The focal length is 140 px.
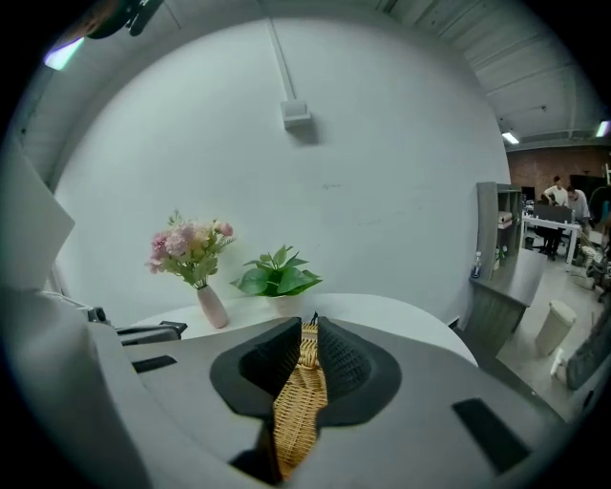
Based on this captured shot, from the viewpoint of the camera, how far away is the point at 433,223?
544 millimetres

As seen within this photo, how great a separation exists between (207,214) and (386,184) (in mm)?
667

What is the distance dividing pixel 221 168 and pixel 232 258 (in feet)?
1.049

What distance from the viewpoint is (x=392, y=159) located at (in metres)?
0.472

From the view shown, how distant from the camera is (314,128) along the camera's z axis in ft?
1.396

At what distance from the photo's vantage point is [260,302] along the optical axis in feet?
1.535

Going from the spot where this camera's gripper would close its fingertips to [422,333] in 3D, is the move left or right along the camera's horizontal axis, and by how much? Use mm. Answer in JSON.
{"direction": "right", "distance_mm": 227}

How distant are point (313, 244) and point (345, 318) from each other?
10.42 inches

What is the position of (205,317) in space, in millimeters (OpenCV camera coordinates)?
(-361, 252, 413)

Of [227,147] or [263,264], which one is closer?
[263,264]

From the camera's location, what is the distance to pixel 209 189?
42.8 cm

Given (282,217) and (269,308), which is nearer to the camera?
(269,308)

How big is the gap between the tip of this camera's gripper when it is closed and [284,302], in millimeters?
218

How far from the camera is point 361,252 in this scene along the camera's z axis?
52.6cm

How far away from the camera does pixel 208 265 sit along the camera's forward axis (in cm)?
34.2

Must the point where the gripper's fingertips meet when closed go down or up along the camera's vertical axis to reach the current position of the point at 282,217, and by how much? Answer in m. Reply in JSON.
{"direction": "up", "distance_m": 0.149}

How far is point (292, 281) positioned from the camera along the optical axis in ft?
0.888

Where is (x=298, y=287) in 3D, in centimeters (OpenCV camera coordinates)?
(-1.9, 7.7, 26.2)

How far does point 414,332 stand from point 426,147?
75.0 centimetres

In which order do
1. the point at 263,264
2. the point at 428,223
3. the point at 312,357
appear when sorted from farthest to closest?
the point at 428,223, the point at 263,264, the point at 312,357

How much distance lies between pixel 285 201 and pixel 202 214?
0.999 feet

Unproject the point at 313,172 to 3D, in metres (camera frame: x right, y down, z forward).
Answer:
(0.018, -0.249, 0.456)

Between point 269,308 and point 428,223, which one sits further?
point 428,223

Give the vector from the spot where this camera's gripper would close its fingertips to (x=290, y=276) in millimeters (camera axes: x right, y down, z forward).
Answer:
(-28, 8, 174)

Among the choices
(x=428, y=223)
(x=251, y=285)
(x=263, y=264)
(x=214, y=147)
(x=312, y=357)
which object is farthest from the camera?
(x=428, y=223)

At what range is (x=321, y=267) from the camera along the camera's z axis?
51.8cm

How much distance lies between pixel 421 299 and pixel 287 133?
3.168 feet
